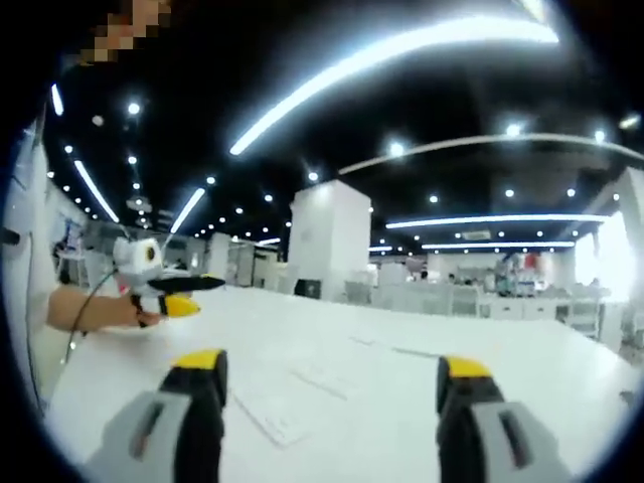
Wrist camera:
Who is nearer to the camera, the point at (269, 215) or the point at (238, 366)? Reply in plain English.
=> The point at (238, 366) is nearer.
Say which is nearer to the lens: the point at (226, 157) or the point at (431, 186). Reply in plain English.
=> I'd say the point at (226, 157).
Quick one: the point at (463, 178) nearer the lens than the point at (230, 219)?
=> yes
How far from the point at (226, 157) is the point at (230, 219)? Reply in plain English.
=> About 2.50 m.
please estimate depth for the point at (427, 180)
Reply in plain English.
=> Its depth is about 3.38 m.
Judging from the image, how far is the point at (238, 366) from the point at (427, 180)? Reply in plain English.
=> Roughly 3.98 m.
